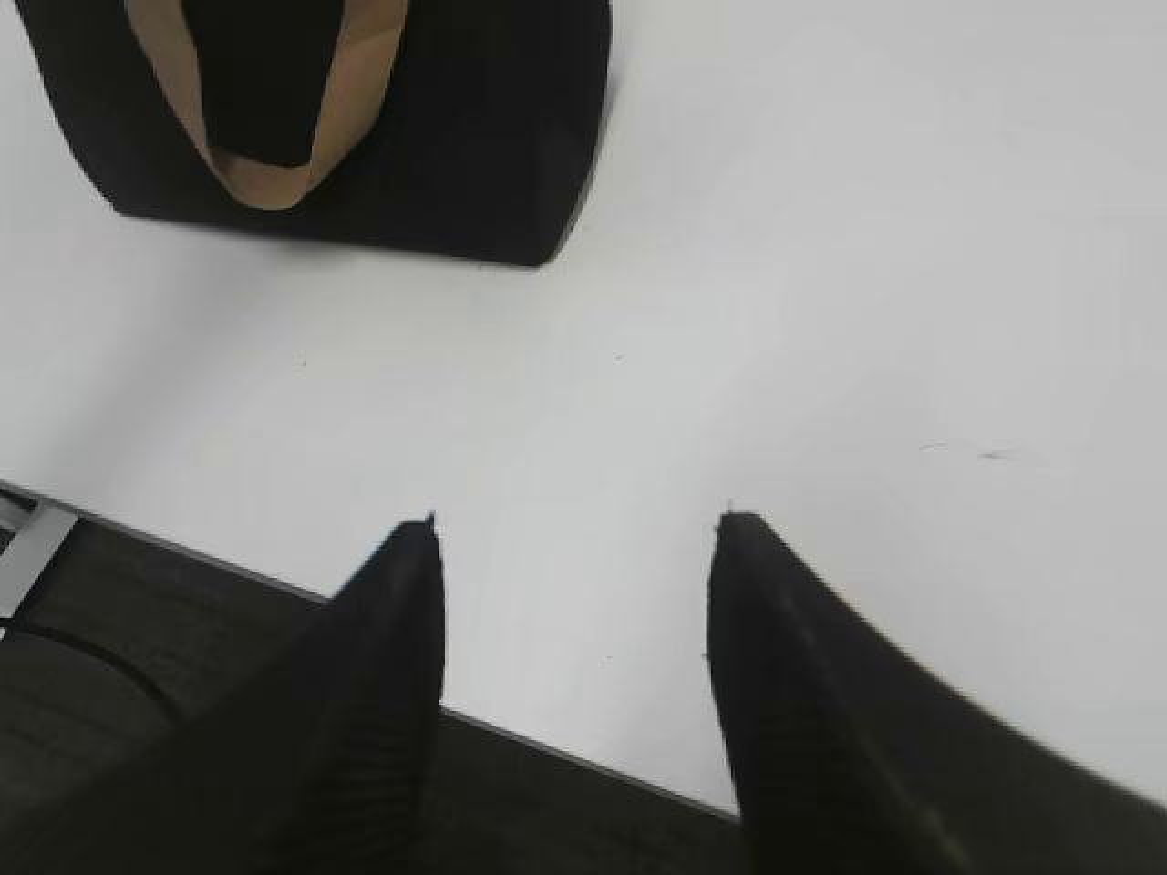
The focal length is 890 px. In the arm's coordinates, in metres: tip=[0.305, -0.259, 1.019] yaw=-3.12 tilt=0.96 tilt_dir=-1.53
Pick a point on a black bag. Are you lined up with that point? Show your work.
Black bag: pixel (467, 164)
Going straight down, the gripper lands at: (590, 811)
Gap right in the image ≈ -0.050 m
Gap up in the image ≈ 0.262 m
Image right, in the arm's axes = (cos(yaw), sin(yaw)) = (cos(-3.12), sin(-3.12)) = (-1.000, -0.022)
Image up, in the arm's axes = (-sin(yaw), cos(yaw)) = (0.022, -1.000)
Move = gap right × image right + gap up × image up = -0.050 × (-1.000, -0.022) + 0.262 × (0.022, -1.000) = (0.056, -0.261) m
Goal = tip + move = (0.305, -0.259) + (0.056, -0.261) = (0.361, -0.520) m
Distance to move = √(0.056² + (-0.261)²) = 0.267 m
Lined up (within 0.02 m)? 0.267 ≥ 0.02, so no
